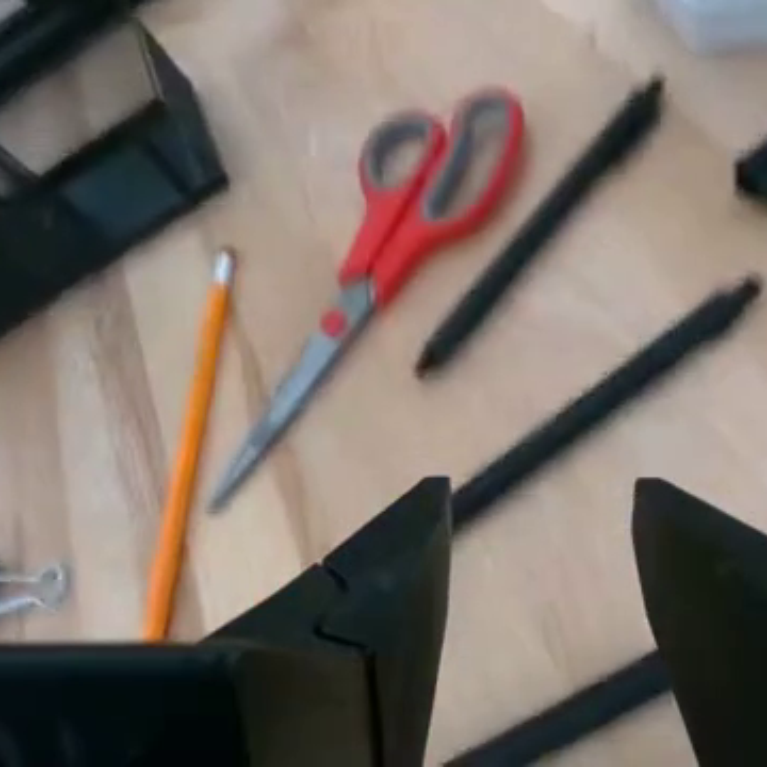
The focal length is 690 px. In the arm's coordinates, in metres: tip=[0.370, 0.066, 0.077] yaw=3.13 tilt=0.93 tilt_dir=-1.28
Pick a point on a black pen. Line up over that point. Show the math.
Black pen: pixel (629, 126)
Spot straight below the gripper: (642, 609)
Error right in the picture ≈ 0.016 m
Error up in the picture ≈ 0.171 m
Picture right, in the arm's axes = (cos(yaw), sin(yaw)) = (cos(3.13), sin(3.13)) = (-1.000, 0.012)
Picture up, in the arm's axes = (-sin(yaw), cos(yaw)) = (-0.012, -1.000)
Move = error right × picture right + error up × picture up = 0.016 × (-1.000, 0.012) + 0.171 × (-0.012, -1.000) = (-0.018, -0.171) m
New position = tip + move = (0.370, 0.066) + (-0.018, -0.171) = (0.352, -0.105) m
Distance to move = √((-0.018)² + (-0.171)²) = 0.172 m
Lined up to begin with (within 0.02 m)? 0.172 ≥ 0.02, so no
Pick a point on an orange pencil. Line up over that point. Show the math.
Orange pencil: pixel (165, 572)
Spot straight below the gripper: (642, 609)
Error right in the picture ≈ -0.159 m
Error up in the picture ≈ 0.023 m
Picture right, in the arm's axes = (cos(yaw), sin(yaw)) = (cos(3.13), sin(3.13)) = (-1.000, 0.012)
Picture up, in the arm's axes = (-sin(yaw), cos(yaw)) = (-0.012, -1.000)
Move = error right × picture right + error up × picture up = -0.159 × (-1.000, 0.012) + 0.023 × (-0.012, -1.000) = (0.159, -0.025) m
New position = tip + move = (0.370, 0.066) + (0.159, -0.025) = (0.529, 0.041) m
Distance to move = √(0.159² + (-0.025)²) = 0.161 m
Lined up to begin with (within 0.02 m)? 0.161 ≥ 0.02, so no
